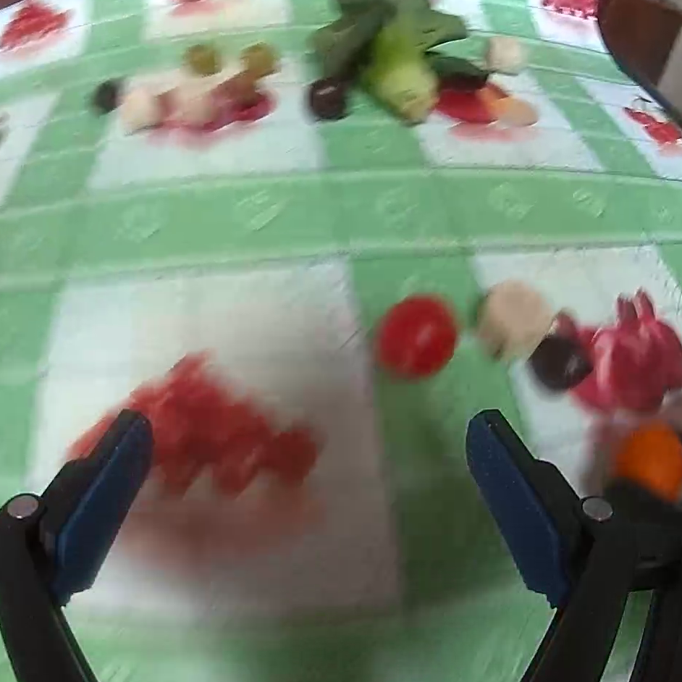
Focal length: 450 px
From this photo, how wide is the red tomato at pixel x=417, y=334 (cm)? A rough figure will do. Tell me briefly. 3 centimeters
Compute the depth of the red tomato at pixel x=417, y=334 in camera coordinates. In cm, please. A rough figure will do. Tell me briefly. Close to 14 centimeters.
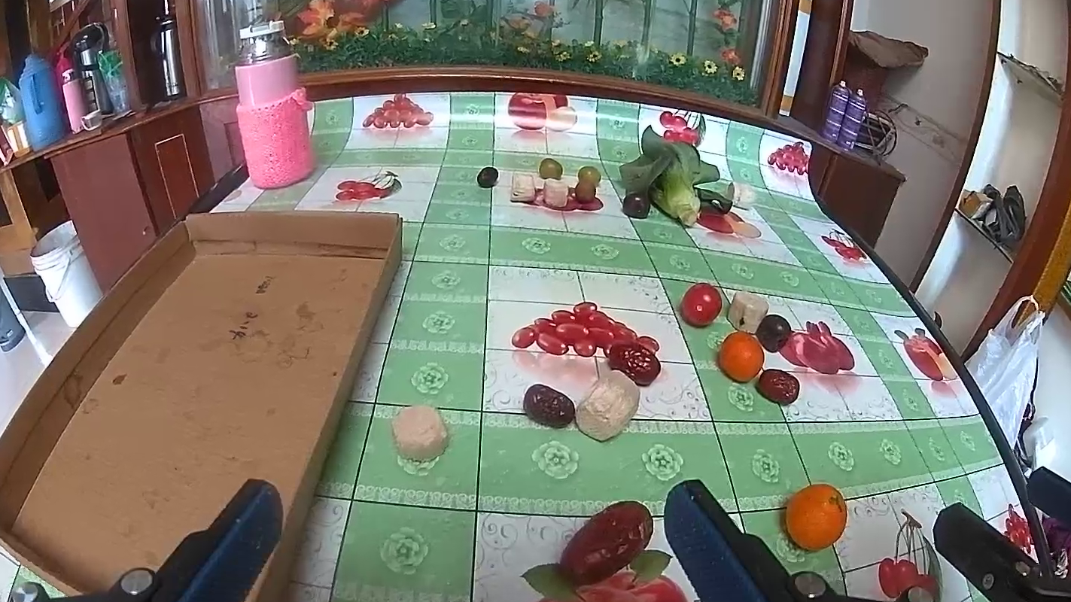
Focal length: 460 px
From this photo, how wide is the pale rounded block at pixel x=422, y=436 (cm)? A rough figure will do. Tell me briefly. 3 centimeters
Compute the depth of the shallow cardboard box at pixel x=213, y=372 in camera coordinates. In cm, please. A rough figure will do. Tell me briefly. Close to 25 centimeters.
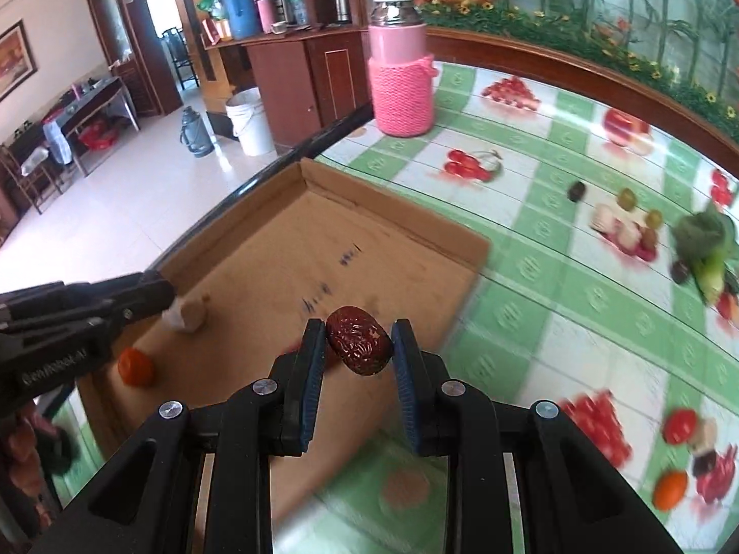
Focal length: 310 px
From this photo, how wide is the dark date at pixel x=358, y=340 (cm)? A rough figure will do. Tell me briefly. 2 centimeters
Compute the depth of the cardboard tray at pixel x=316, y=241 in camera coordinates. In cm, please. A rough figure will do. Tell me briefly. Close to 27 centimeters.
